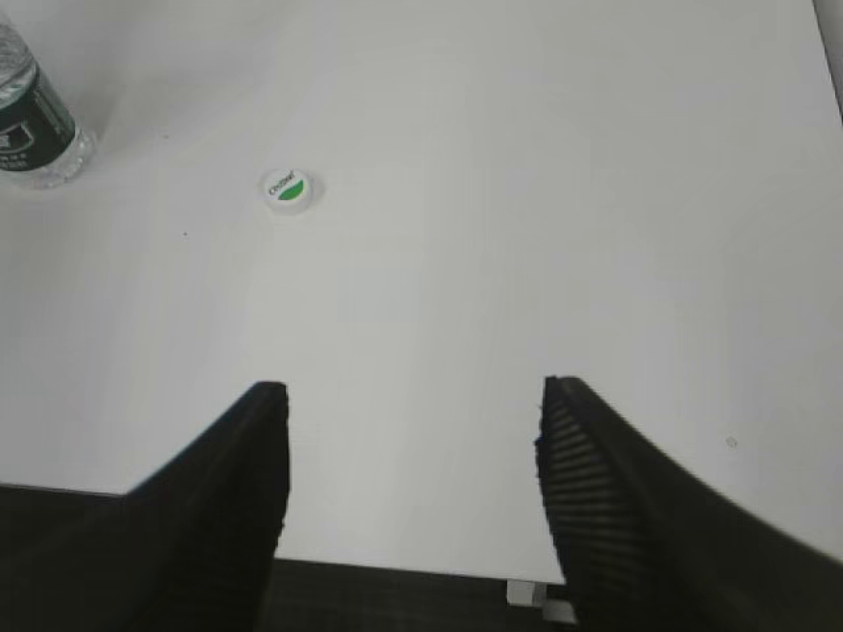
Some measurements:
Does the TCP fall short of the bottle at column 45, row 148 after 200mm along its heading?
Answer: Yes.
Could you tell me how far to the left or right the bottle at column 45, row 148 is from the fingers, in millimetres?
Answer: left 221
